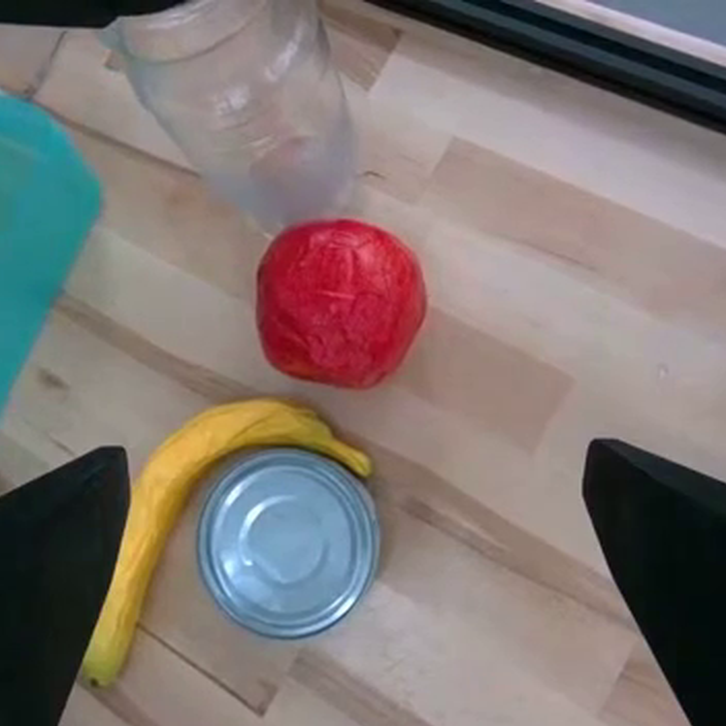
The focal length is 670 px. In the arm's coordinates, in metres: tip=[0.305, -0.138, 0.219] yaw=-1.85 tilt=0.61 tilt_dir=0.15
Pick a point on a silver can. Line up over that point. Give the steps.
Silver can: pixel (287, 522)
Spot straight below the gripper: (463, 492)
Gap right in the image ≈ -0.079 m
Gap up in the image ≈ -0.015 m
Image right, in the arm's axes = (cos(yaw), sin(yaw)) = (cos(-1.85), sin(-1.85)) = (-0.276, -0.961)
Image up, in the arm's axes = (-sin(yaw), cos(yaw)) = (0.961, -0.276)
Move = gap right · image right + gap up · image up = -0.079 · (-0.276, -0.961) + (-0.015) · (0.961, -0.276) = (0.007, 0.080) m
Goal = tip + move = (0.305, -0.138) + (0.007, 0.080) = (0.312, -0.058) m
Length of the move = √(0.007² + 0.080²) = 0.080 m
Lined up to begin with (within 0.02 m)? 0.080 ≥ 0.02, so no
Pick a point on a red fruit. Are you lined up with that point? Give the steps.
Red fruit: pixel (343, 298)
Spot straight below the gripper: (463, 492)
Gap right in the image ≈ -0.041 m
Gap up in the image ≈ 0.078 m
Image right, in the arm's axes = (cos(yaw), sin(yaw)) = (cos(-1.85), sin(-1.85)) = (-0.276, -0.961)
Image up, in the arm's axes = (-sin(yaw), cos(yaw)) = (0.961, -0.276)
Move = gap right · image right + gap up · image up = -0.041 · (-0.276, -0.961) + 0.078 · (0.961, -0.276) = (0.086, 0.018) m
Goal = tip + move = (0.305, -0.138) + (0.086, 0.018) = (0.391, -0.120) m
Length of the move = √(0.086² + 0.018²) = 0.088 m
Lined up (within 0.02 m)? 0.088 ≥ 0.02, so no
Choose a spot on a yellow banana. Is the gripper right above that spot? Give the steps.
Yellow banana: pixel (246, 423)
Spot straight below the gripper: (463, 492)
Gap right in the image ≈ -0.100 m
Gap up in the image ≈ 0.032 m
Image right, in the arm's axes = (cos(yaw), sin(yaw)) = (cos(-1.85), sin(-1.85)) = (-0.276, -0.961)
Image up, in the arm's axes = (-sin(yaw), cos(yaw)) = (0.961, -0.276)
Move = gap right · image right + gap up · image up = -0.100 · (-0.276, -0.961) + 0.032 · (0.961, -0.276) = (0.058, 0.087) m
Goal = tip + move = (0.305, -0.138) + (0.058, 0.087) = (0.363, -0.051) m
Length of the move = √(0.058² + 0.087²) = 0.105 m
Lined up (within 0.02 m)? 0.105 ≥ 0.02, so no
